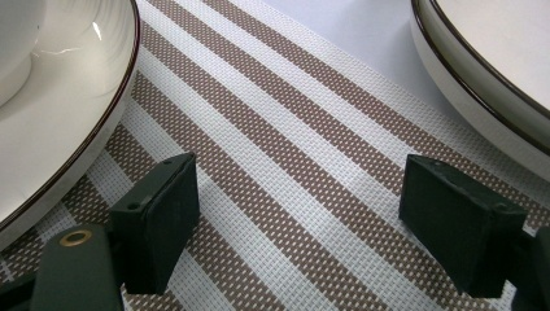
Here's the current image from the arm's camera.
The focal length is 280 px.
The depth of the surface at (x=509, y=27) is 14.0 centimeters.
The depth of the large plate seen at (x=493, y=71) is 8.2 centimeters.
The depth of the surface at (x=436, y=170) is 7.6 centimeters.
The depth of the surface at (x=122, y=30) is 12.0 centimeters.
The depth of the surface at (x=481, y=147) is 11.7 centimeters.
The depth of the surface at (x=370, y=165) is 11.2 centimeters.
